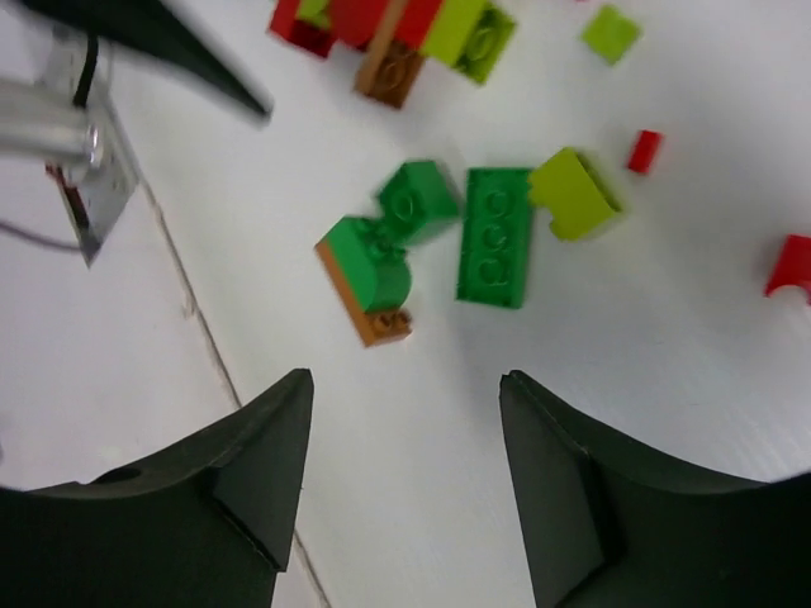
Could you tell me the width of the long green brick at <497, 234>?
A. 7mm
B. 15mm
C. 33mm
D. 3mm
C. 33mm
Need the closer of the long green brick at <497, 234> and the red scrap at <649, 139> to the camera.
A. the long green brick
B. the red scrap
B. the red scrap
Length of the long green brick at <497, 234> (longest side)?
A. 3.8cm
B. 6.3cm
B. 6.3cm
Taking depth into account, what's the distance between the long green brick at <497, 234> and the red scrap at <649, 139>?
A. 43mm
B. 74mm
B. 74mm
